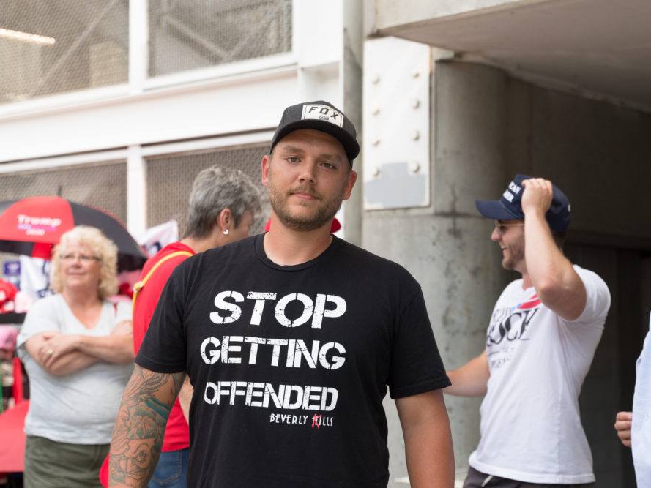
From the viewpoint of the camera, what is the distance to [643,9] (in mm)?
4250

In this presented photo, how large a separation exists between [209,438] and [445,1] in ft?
9.57

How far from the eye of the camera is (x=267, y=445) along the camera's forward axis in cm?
232

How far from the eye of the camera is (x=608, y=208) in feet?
21.7

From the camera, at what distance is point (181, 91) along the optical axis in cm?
738

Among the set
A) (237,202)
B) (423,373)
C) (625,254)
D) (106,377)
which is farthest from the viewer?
(625,254)

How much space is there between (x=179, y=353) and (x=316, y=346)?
436 millimetres

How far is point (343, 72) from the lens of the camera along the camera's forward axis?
5678 mm

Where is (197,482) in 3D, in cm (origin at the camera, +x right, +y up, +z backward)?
(-36, -66, -242)

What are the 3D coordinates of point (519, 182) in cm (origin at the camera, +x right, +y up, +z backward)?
(91, 29, -408)

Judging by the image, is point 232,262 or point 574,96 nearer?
point 232,262

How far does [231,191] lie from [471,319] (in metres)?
2.04

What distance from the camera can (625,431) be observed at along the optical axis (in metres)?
2.79

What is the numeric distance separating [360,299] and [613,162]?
4.76m

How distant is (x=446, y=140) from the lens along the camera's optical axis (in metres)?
5.32

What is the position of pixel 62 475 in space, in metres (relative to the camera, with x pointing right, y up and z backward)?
(-1.40, -1.23, -4.62)

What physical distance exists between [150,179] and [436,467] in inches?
223

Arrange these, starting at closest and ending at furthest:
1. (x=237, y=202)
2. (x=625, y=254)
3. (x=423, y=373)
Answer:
1. (x=423, y=373)
2. (x=237, y=202)
3. (x=625, y=254)

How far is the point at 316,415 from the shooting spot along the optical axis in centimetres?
233

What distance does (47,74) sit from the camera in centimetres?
837

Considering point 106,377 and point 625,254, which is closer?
point 106,377

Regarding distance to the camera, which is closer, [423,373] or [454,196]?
[423,373]

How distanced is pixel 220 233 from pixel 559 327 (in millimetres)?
1546
